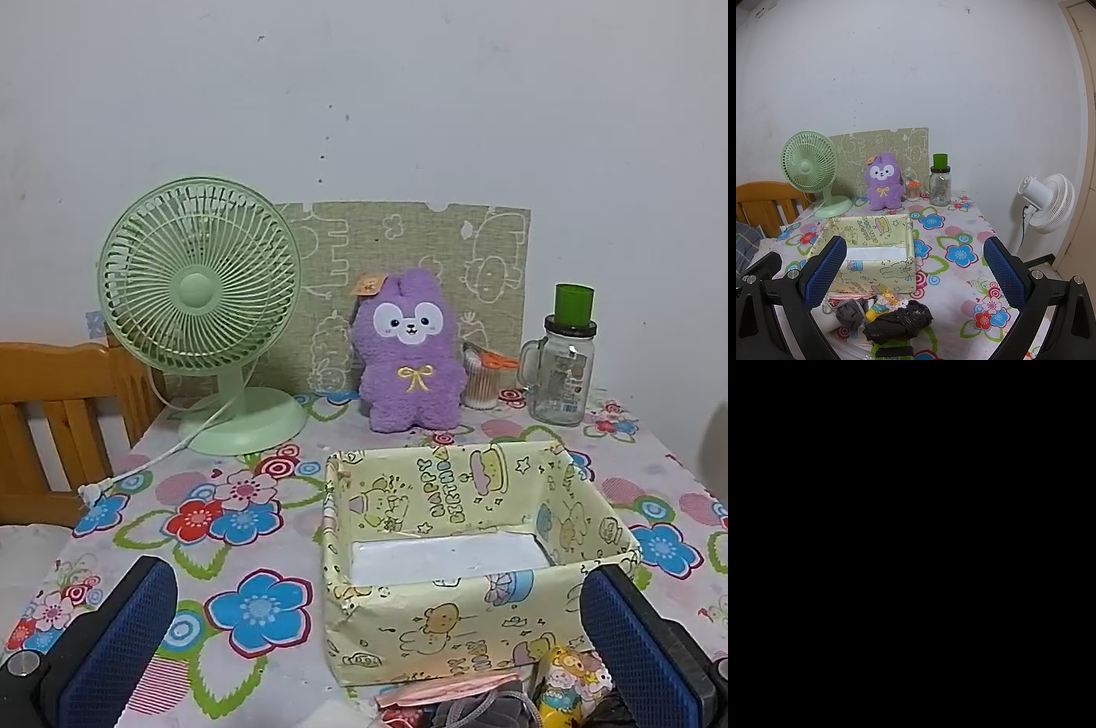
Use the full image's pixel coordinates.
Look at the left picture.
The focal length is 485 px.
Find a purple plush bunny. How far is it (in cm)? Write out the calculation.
Position in the image: (411, 364)
Edges: (361, 358), (461, 344)
Size in the image = sqrt((461 - 361)^2 + (358 - 344)^2) = 101 px
True size ≈ 13.3 cm
Distance from the camera = focal length * true size / size in the image = 485 * 13.3 / 101 = 63.9 cm
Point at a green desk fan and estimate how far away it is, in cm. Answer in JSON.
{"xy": [202, 313], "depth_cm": 44.8}
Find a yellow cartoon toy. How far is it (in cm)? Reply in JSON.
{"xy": [560, 695], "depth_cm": 23.9}
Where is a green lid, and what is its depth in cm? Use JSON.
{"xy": [573, 305], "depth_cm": 56.7}
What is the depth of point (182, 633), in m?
0.322
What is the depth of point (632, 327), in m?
0.716
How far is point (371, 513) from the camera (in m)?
0.393
